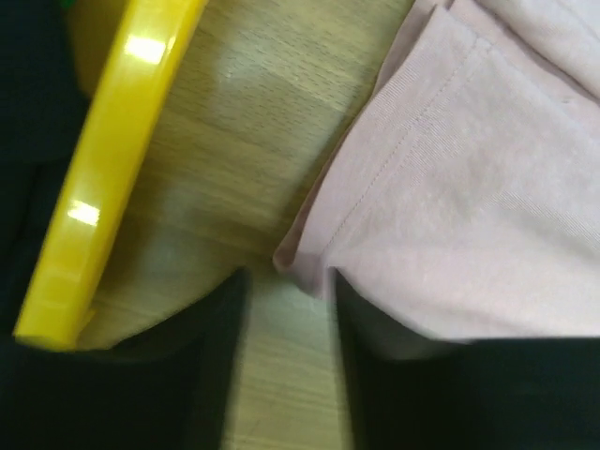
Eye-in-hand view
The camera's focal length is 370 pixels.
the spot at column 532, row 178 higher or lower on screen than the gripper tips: higher
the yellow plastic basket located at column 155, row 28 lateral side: left
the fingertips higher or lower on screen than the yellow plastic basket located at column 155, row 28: lower
